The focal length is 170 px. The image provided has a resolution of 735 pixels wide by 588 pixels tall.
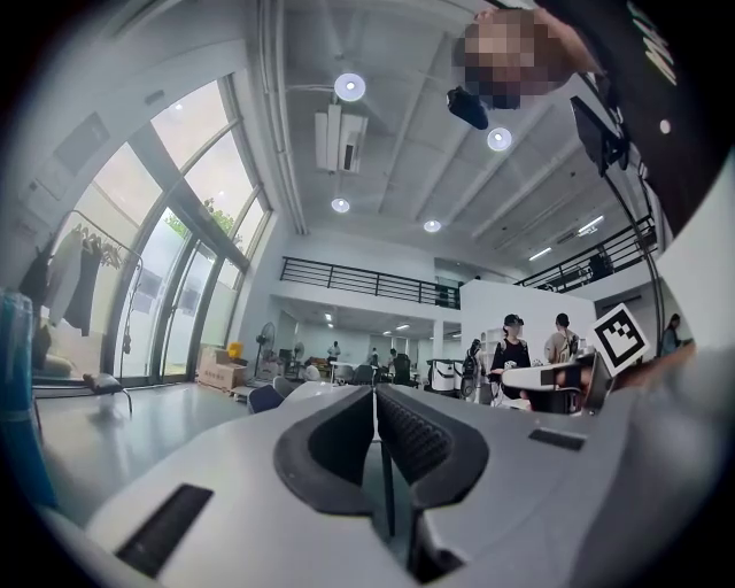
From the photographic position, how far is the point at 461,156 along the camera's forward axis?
381.1cm

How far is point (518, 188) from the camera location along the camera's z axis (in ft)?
13.48

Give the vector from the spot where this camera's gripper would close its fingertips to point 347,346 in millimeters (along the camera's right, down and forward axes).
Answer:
(-1221, 2284, 7838)

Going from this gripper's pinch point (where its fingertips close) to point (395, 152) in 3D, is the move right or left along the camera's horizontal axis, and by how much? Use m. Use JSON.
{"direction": "right", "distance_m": 0.598}

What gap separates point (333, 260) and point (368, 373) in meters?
3.72

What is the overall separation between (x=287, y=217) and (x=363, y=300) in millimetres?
3584

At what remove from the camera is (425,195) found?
5.12 meters

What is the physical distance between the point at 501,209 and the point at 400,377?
21.578ft

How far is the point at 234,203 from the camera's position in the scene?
107.57 inches

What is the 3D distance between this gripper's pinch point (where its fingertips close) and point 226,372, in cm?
340.2

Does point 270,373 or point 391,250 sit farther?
point 391,250

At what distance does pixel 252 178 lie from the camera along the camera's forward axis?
9.866 feet

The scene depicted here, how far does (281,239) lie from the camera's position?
4841 mm

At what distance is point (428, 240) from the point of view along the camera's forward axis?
6.51m

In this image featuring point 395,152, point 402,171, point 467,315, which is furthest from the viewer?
point 467,315

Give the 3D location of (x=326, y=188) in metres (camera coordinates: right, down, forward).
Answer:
(-1.514, -3.548, 5.006)

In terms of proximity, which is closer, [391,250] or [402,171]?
[402,171]

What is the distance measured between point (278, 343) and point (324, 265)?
368.0cm

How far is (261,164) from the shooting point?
9.356 ft

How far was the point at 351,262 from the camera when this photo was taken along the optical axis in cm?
570.7

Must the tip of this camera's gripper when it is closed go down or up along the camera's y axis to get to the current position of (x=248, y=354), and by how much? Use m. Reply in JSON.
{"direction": "down", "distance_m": 1.375}

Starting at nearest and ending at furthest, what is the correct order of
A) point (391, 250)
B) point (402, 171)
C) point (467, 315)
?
point (402, 171) < point (467, 315) < point (391, 250)

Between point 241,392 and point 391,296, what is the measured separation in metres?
4.64

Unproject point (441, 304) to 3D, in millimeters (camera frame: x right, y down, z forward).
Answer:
(2511, 288, 6069)

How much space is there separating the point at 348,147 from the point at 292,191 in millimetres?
2060

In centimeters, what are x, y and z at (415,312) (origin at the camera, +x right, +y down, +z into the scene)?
(135.3, 51.1, 543.0)

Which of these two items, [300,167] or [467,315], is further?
[467,315]
